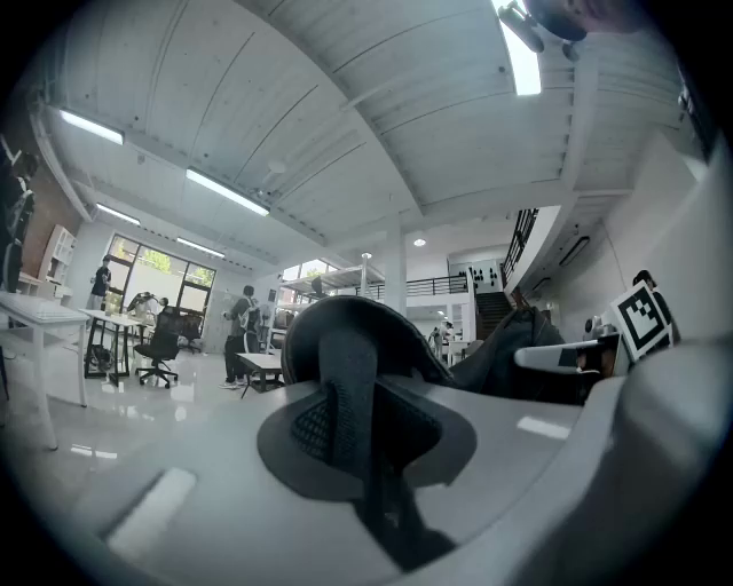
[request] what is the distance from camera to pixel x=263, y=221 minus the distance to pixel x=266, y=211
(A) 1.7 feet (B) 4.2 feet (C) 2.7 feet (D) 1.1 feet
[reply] C
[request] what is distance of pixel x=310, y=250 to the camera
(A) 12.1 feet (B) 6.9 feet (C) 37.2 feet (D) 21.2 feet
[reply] A
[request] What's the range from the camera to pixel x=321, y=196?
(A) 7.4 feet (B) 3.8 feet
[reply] A
